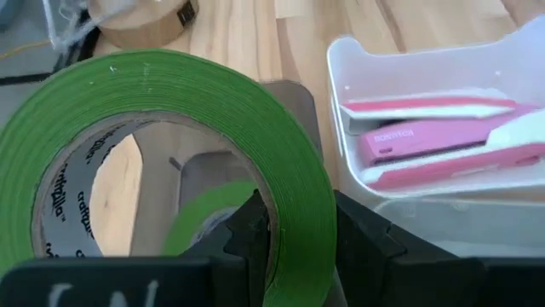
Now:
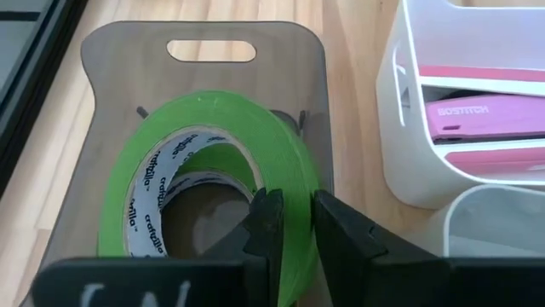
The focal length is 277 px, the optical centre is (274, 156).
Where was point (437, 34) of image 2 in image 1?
[367, 76]
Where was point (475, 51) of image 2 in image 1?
[402, 84]
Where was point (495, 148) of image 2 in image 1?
[419, 164]
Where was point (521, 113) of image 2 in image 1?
[438, 132]
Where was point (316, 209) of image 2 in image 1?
on the gripper
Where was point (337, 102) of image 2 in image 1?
hidden
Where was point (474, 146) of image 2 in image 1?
[404, 163]
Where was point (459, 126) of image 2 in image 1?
[391, 148]
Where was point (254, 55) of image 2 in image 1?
hidden
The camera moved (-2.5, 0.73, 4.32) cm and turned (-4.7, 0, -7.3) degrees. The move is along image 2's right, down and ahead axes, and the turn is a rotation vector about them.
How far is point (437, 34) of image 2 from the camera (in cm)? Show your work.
Match in image 1: (367, 76)
Lens distortion: small
With the camera's turn undone = (367, 76) rotated by (4.7, 0, 7.3) degrees = (381, 64)
Disparity in x = 381 - 437 = -56 px
Pixels from centre = 381 - 274 = 107 px
Depth = (focal length * move right - pixels from centre * move ahead) / disparity = (277 * (-2.5) - 107 * 4.32) / (-56) = (-692.5 - 462.24) / (-56) = -1154.74 / (-56) = 20.6 cm
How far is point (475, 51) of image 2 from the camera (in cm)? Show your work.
Match in image 1: (402, 84)
Lens distortion: small
With the camera's turn undone = (402, 84) rotated by (4.7, 0, 7.3) degrees = (415, 77)
Disparity in x = 415 - 475 = -60 px
Pixels from centre = 415 - 274 = 141 px
Depth = (focal length * move right - pixels from centre * move ahead) / disparity = (277 * (-2.5) - 141 * 4.32) / (-60) = (-692.5 - 609.12) / (-60) = -1301.62 / (-60) = 21.7 cm
